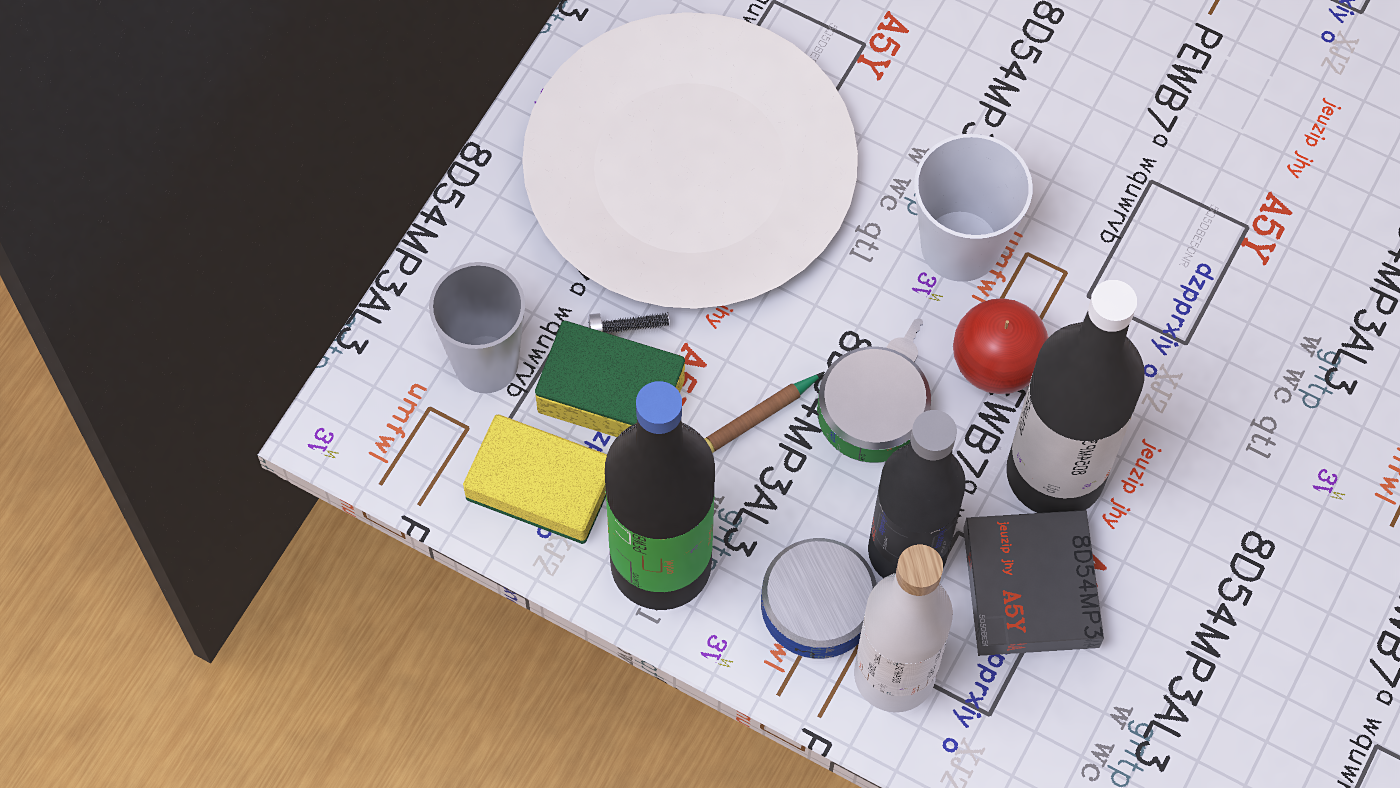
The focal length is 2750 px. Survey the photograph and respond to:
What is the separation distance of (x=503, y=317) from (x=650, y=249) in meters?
0.139

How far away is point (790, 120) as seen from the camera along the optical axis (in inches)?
86.56

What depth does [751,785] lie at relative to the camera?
275.5 cm

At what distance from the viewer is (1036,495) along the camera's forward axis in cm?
204.8

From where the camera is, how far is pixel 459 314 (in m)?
2.083

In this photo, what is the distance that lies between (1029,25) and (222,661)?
110.1 centimetres

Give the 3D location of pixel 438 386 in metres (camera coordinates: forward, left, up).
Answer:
(2.112, 0.201, 0.006)

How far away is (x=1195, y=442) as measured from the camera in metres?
2.099

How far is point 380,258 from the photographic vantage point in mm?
2695

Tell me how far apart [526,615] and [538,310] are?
2.454ft

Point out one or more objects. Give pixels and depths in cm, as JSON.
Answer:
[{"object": "plate", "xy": [690, 160], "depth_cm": 218.8}]

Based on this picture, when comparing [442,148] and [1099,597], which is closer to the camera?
[1099,597]

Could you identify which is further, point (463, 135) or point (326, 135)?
point (463, 135)

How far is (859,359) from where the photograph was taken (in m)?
2.086

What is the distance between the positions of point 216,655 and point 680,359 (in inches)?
36.12

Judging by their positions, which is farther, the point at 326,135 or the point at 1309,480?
the point at 326,135

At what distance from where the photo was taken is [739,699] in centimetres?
201.4

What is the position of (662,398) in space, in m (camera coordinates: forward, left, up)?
(1.782, 0.024, -0.003)
